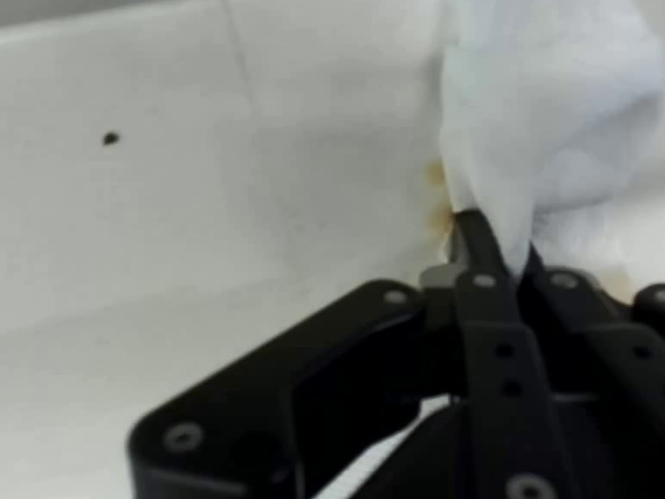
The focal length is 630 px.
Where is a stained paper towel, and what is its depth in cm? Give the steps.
Pixel: (555, 56)
Endpoints: (442, 73), (664, 78)
Apparent size = sqrt((664 - 442)**2 + (78 - 73)**2) = 222 px
Physical size ~ 5.3 cm
Depth = focal length * physical size / apparent size = 630 * 5.3 / 222 = 15.0 cm
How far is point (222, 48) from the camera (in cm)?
13.6
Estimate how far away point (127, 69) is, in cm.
13.4
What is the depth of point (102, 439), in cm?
19.2
